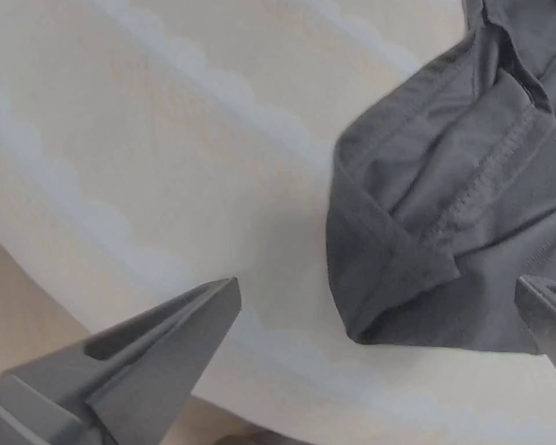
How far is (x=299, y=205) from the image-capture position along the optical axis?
13.0 cm

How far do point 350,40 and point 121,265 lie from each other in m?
0.15

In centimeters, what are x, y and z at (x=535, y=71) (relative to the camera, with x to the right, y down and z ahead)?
(17.7, -9.9, 14.0)

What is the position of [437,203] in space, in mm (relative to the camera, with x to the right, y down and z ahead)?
(71, -6, 124)

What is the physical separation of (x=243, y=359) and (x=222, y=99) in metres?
0.11

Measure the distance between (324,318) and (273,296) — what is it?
0.074 ft

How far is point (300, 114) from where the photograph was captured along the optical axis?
133mm

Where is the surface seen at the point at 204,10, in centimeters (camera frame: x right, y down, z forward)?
(-4.5, -10.5, 13.5)

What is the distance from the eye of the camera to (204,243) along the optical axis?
12.6 cm

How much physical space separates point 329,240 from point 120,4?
0.525 feet

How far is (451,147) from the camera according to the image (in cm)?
12.6

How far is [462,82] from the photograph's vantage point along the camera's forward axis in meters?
0.13

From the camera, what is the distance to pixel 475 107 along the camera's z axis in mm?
130

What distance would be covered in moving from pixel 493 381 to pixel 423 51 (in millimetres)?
190

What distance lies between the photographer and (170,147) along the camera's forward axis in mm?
128

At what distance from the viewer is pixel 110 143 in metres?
0.13

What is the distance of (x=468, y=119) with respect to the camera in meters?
0.13

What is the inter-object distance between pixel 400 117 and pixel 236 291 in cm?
10.9
